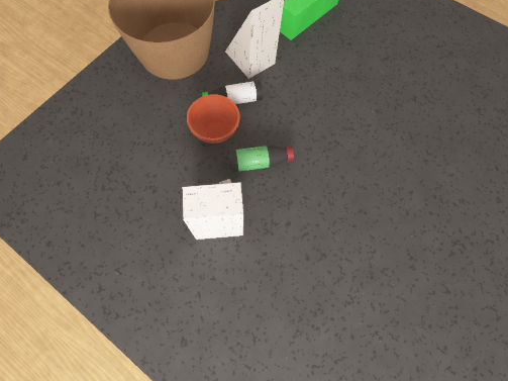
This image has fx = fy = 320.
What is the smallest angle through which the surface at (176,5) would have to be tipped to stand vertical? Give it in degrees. 12°
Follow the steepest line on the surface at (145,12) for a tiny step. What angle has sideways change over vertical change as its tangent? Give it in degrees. 12°
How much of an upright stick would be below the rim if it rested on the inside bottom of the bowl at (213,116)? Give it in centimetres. 5.8 centimeters
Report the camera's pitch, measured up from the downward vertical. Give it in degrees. 20°
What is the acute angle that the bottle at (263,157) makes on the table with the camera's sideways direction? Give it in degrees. 9°
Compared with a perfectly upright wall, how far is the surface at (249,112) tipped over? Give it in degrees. 90°
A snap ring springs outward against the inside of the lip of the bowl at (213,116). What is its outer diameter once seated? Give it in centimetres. 10.5 centimeters
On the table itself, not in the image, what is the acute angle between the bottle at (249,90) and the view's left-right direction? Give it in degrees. 12°
